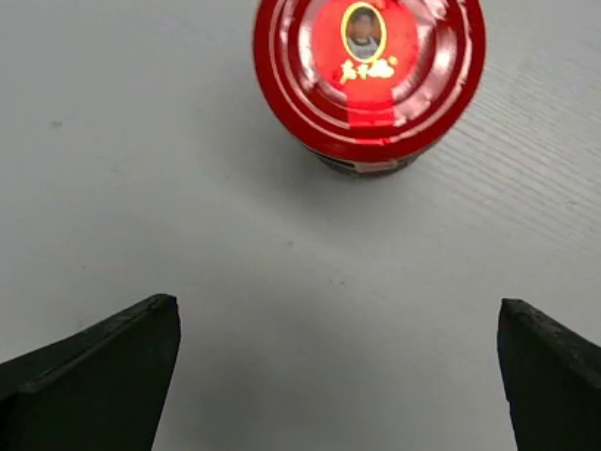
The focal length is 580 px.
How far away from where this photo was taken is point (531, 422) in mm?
114

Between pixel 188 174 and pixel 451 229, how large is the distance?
13.8 centimetres

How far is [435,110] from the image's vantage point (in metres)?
0.159

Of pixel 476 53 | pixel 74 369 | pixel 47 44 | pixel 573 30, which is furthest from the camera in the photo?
pixel 47 44

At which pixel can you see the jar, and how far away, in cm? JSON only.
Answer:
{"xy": [368, 47], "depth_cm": 16.0}

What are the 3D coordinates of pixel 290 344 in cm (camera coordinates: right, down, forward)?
(-0.5, 6.2, 30.1)

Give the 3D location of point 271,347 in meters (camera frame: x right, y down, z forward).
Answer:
(-0.015, 0.064, 0.303)

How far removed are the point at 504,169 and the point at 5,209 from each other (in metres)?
0.260

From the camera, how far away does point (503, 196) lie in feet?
0.940

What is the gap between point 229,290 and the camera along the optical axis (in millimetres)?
304

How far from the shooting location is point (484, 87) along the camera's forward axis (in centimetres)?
28.6

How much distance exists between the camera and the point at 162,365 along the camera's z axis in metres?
0.144

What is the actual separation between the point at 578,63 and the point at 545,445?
0.766 feet

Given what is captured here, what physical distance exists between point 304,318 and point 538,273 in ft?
0.403

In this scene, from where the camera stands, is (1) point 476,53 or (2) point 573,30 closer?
(1) point 476,53

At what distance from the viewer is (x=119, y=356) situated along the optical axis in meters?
0.118

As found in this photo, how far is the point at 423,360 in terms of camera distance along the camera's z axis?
0.294 metres

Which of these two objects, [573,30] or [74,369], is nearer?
[74,369]
